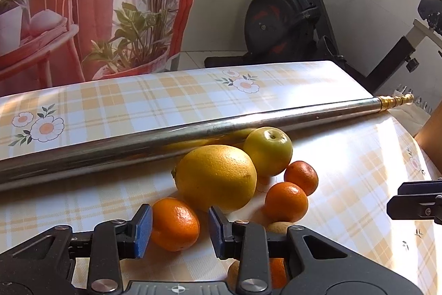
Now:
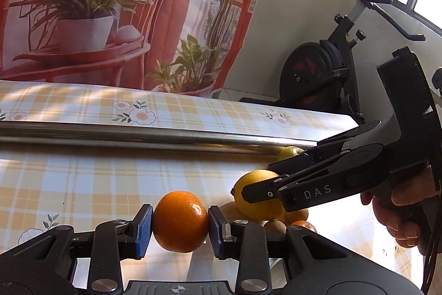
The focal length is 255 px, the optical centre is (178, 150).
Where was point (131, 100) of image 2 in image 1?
[36, 108]
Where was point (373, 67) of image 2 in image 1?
[345, 3]
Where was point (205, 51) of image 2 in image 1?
[149, 16]
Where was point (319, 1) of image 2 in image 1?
out of view
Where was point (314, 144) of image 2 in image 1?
[294, 116]
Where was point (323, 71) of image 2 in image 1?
[289, 14]
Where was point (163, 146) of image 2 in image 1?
[65, 174]
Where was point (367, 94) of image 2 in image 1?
[342, 33]
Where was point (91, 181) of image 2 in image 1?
out of view
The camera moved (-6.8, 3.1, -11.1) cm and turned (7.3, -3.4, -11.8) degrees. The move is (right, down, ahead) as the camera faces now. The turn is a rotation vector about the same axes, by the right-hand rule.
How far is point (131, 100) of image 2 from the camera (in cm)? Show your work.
In image 1: (36, 108)
Lens distortion: too large to triangulate
Depth by eye ≈ 39.0 cm
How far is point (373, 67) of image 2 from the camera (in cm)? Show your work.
In image 1: (345, 3)
Lens distortion: too large to triangulate
Depth by eye ≈ 102.1 cm
